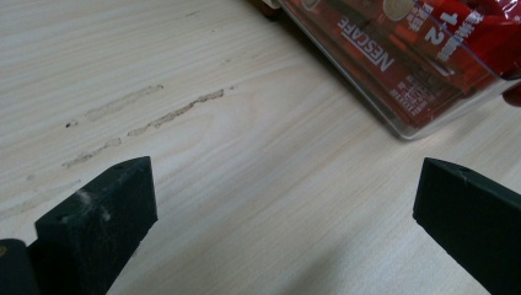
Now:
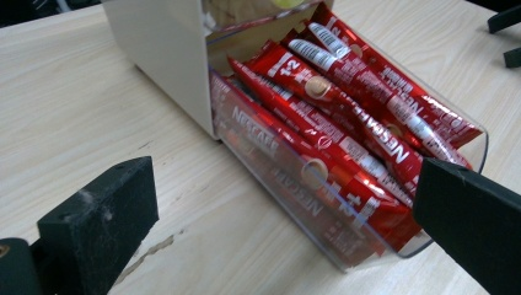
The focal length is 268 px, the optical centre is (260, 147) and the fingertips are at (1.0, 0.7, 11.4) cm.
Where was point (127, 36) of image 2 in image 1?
out of view
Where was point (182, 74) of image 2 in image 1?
out of view
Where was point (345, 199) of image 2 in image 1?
[438, 20]
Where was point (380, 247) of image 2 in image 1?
[476, 76]
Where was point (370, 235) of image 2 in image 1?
[462, 60]
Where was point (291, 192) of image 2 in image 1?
[359, 46]
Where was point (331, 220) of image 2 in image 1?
[401, 75]
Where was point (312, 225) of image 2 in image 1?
[377, 84]
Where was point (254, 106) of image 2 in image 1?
out of view
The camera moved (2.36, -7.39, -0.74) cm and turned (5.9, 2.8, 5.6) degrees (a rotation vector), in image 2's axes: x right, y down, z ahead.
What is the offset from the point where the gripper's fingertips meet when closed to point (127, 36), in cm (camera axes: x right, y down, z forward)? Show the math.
Match in image 1: out of view, so can't triangulate
Depth by eye ≈ 22.6 cm
Right of the camera ≈ -11.4 cm
Down from the camera ≈ -9.5 cm
Offset = (right, down, depth) - fingertips = (-11.4, -9.5, 22.6) - (1.0, 0.7, 11.4) = (-12.4, -10.2, 11.2) cm
Between the fingers? no
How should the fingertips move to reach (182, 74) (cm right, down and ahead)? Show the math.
Match in image 1: out of view, so can't triangulate
Depth by eye ≈ 18.4 cm
Right of the camera = (x - centre x) * depth / focal length = (182 - 260) * 18.4 / 268 = -5.4 cm
Down from the camera = (y - centre y) * depth / focal length = (74 - 147) * 18.4 / 268 = -5.0 cm
Offset = (right, down, depth) - fingertips = (-5.4, -5.0, 18.4) - (1.0, 0.7, 11.4) = (-6.4, -5.7, 7.0) cm
Between the fingers? no
